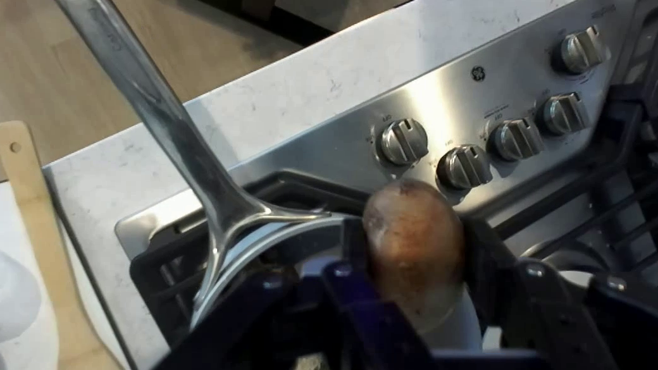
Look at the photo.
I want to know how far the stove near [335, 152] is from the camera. 447 mm.
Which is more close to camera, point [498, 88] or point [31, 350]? Point [31, 350].
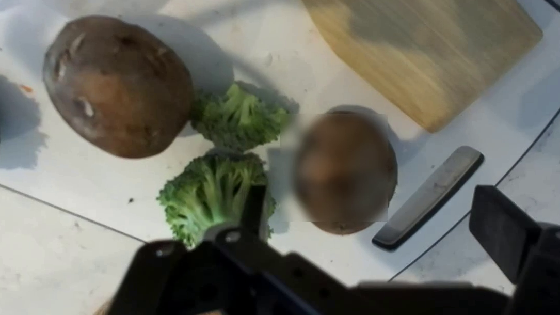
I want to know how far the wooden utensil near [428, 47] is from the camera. 156 mm.
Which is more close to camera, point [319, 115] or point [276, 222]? Point [319, 115].
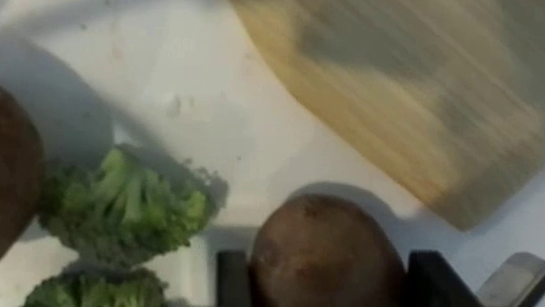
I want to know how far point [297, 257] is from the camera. 159 mm.
